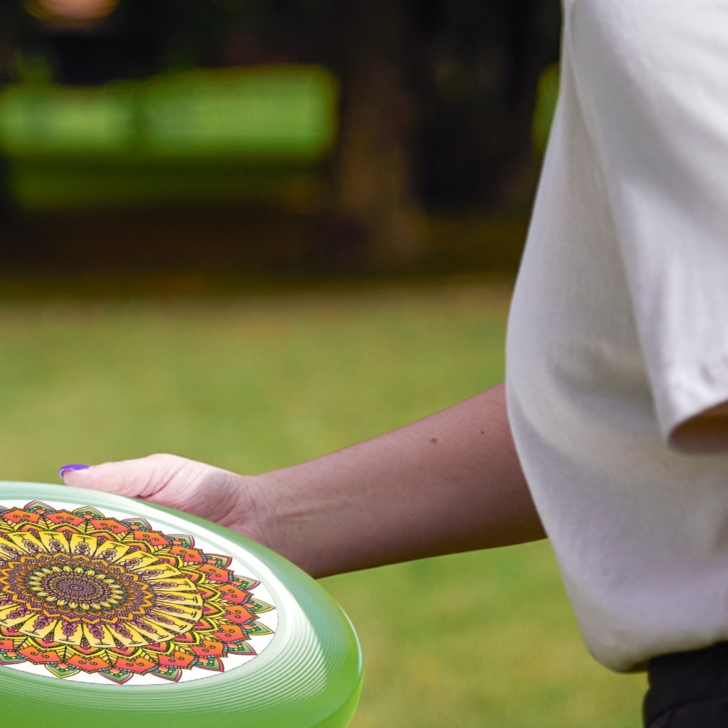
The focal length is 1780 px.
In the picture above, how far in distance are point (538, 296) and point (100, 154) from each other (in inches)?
1871

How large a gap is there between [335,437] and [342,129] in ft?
28.6

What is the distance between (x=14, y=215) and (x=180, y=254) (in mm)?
5657

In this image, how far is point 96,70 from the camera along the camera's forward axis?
71624mm

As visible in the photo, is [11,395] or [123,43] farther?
[123,43]

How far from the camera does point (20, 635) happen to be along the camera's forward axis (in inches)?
59.0

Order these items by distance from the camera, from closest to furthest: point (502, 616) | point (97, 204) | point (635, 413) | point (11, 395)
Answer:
point (635, 413), point (502, 616), point (11, 395), point (97, 204)

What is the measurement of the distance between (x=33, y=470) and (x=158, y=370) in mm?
3555

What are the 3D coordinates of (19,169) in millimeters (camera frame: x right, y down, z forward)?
(-8123, -4586, 41563)

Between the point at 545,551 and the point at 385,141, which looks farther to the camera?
the point at 385,141

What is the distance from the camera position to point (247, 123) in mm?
68423

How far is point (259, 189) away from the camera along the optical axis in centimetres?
3395

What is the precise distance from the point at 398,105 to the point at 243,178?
61.5 feet

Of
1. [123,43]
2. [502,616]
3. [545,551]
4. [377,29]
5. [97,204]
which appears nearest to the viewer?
[502,616]

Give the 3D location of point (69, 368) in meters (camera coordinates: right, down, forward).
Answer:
(-2.25, 0.03, 13.50)

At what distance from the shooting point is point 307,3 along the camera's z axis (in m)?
30.0

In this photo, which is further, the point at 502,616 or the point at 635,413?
the point at 502,616

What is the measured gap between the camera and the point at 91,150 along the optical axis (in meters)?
50.6

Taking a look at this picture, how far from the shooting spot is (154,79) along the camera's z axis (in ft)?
85.6

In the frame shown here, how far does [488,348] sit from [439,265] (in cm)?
537

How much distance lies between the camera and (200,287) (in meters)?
18.9

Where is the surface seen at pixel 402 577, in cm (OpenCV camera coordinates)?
(16, 91, 759)

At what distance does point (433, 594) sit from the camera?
289 inches
